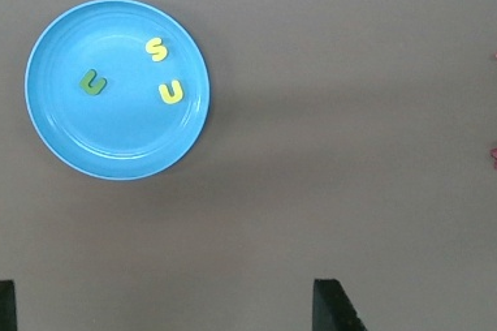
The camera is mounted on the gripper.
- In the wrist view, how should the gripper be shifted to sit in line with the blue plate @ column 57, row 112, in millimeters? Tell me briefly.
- Slide 145 millimeters to the left and 13 millimeters up.
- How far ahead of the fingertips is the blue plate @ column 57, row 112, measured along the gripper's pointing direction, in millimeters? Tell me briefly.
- Roughly 395 millimeters ahead of the tips.
